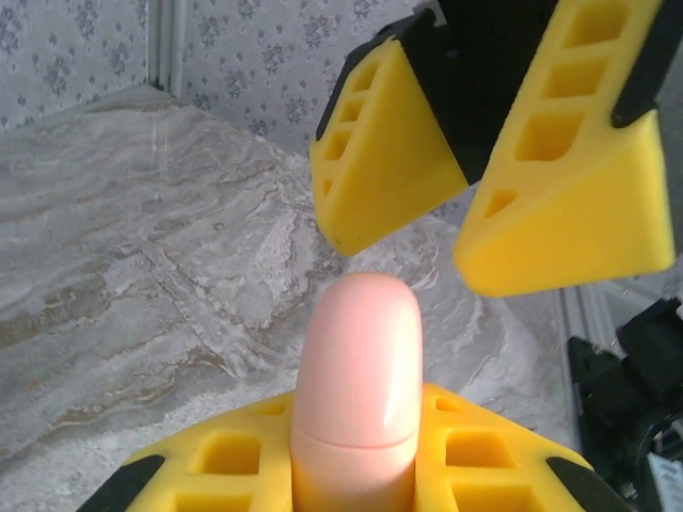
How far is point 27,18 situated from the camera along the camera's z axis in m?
0.486

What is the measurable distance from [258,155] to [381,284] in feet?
1.954

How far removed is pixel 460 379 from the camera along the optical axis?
0.433 metres

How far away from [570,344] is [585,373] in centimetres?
4.9

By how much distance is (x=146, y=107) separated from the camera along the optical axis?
0.630 metres

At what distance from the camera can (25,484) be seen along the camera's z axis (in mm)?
260

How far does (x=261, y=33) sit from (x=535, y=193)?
2.291ft

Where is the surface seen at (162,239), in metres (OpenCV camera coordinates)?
(-0.196, -0.018, 0.445)

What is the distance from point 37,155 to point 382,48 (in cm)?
51.4

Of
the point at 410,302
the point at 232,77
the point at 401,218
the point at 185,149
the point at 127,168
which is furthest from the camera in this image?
the point at 232,77

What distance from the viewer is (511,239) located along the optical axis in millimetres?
76

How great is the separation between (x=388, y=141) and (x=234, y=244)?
37.5 cm

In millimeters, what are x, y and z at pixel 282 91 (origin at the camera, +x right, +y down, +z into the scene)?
(-108, -278, 701)

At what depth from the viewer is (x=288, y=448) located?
0.065 meters

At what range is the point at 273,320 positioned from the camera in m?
0.414

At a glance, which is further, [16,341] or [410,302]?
[16,341]

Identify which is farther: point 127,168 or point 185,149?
point 185,149

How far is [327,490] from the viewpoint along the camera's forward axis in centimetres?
5.9

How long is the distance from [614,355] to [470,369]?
0.220 metres

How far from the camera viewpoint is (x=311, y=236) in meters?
0.528

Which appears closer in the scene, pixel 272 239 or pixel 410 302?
pixel 410 302

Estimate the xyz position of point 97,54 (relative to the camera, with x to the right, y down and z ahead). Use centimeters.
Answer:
(-36.1, -29.2, 59.9)

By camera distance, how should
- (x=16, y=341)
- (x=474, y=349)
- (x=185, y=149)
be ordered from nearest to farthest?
(x=16, y=341) → (x=474, y=349) → (x=185, y=149)
